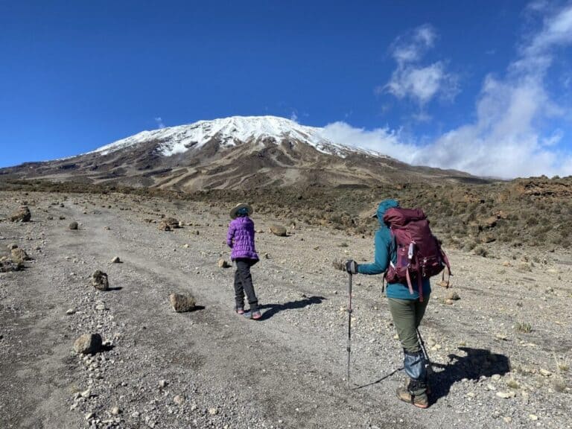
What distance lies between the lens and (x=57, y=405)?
3.63m

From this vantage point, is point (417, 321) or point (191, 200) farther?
point (191, 200)

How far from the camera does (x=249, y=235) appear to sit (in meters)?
6.60

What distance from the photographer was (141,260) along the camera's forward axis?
1074cm

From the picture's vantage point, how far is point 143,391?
398cm

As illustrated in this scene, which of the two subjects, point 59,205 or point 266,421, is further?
point 59,205

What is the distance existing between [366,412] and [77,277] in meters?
7.29

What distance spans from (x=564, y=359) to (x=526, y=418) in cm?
219

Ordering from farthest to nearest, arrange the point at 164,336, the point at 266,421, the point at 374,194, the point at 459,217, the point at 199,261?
the point at 374,194 → the point at 459,217 → the point at 199,261 → the point at 164,336 → the point at 266,421

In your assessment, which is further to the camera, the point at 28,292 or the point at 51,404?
the point at 28,292

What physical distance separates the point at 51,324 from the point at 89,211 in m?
18.8

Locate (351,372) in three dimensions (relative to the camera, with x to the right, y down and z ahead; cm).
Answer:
(82, 195, 455)

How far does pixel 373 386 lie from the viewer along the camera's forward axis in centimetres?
423

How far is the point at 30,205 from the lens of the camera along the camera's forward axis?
2255 centimetres

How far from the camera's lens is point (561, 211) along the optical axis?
2027 centimetres

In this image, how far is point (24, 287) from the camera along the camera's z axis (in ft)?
24.2

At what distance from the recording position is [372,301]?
309 inches

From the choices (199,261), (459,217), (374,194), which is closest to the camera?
(199,261)

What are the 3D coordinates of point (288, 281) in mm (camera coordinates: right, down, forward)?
(66, 1712, 9328)

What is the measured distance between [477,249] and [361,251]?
5594mm

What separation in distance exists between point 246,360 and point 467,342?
3.39 meters

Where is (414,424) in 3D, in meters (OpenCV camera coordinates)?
(1.24, 2.03, 3.56)

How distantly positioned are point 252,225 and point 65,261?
20.7 ft
